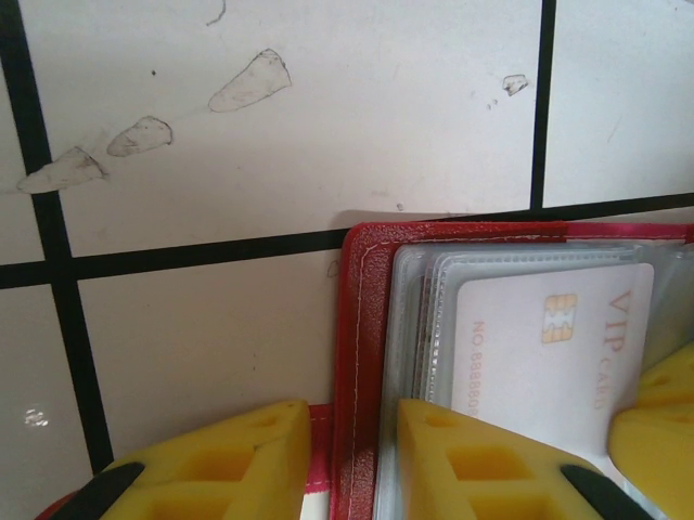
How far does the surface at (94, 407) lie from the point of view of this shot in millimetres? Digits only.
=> 78
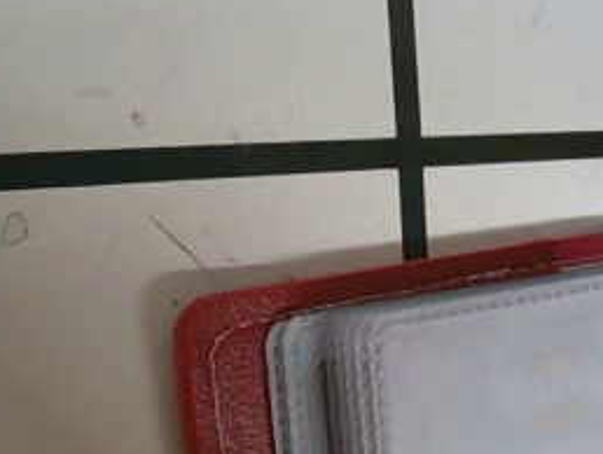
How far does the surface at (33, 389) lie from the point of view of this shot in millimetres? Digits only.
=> 103
